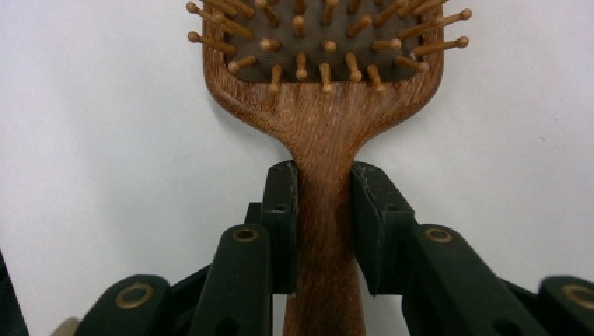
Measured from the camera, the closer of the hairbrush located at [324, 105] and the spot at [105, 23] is the hairbrush located at [324, 105].
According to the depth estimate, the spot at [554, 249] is 4.3 inches from the camera.
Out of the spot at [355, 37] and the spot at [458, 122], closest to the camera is the spot at [355, 37].
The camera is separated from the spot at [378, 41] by 3.4 inches.
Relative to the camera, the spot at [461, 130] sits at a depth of 4.5 inches.
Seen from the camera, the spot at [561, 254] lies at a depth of 4.3 inches.
